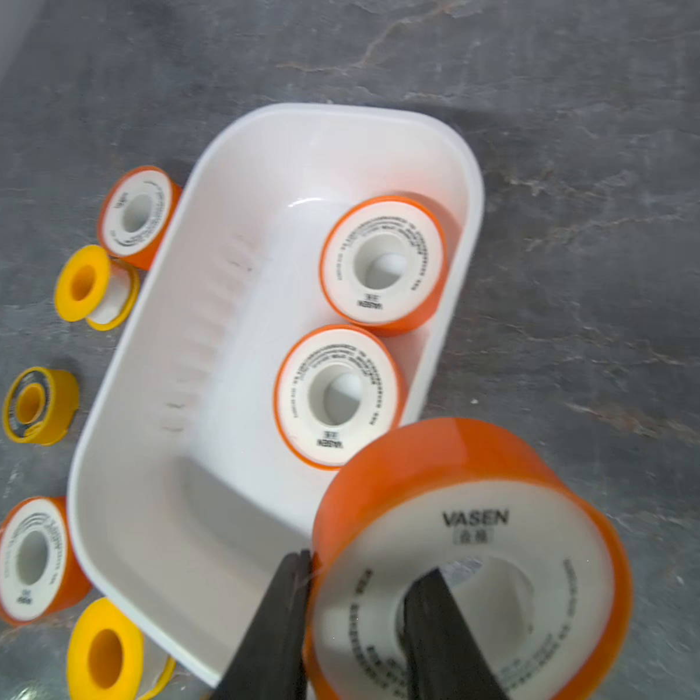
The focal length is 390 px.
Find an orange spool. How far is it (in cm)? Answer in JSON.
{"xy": [38, 581], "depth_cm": 24.9}
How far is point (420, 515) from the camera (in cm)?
7.4
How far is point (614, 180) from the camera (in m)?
0.209
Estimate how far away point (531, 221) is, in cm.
21.9
